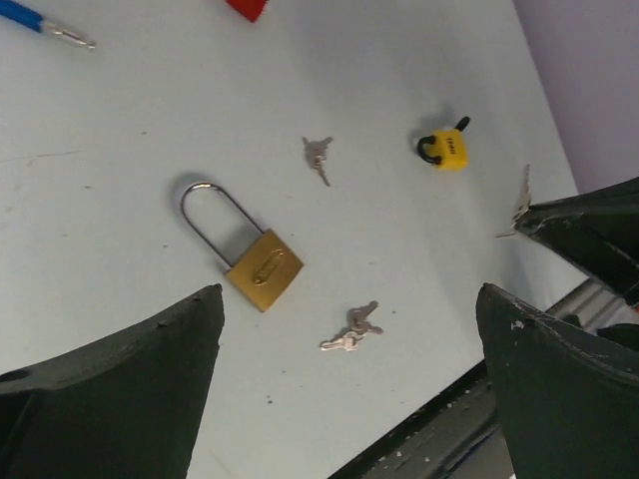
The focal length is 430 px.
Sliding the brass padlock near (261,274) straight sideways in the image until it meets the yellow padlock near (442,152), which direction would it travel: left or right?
Right.

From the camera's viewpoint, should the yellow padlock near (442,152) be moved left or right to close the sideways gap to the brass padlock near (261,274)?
Left.

